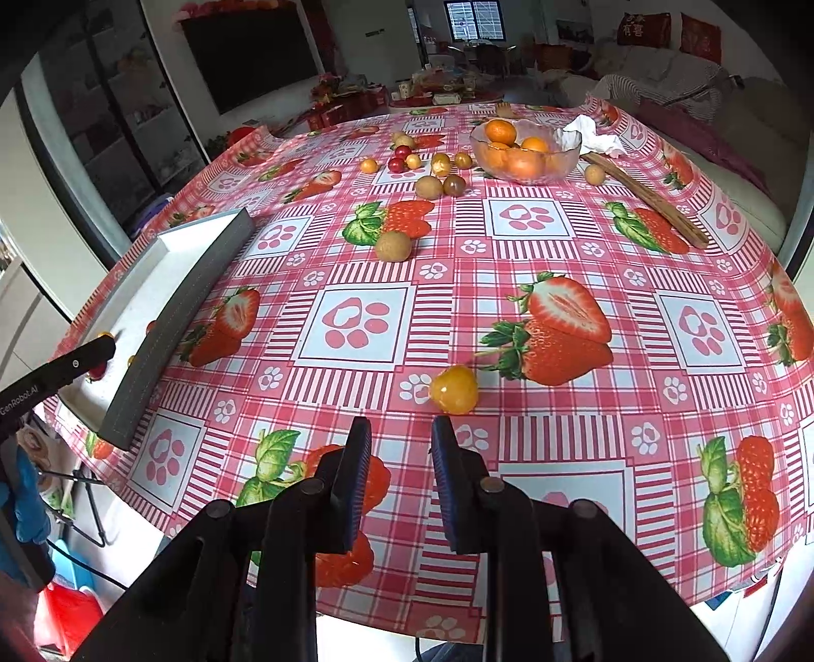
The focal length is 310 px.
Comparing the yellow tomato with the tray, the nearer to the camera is the yellow tomato.
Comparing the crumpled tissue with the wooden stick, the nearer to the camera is the wooden stick.
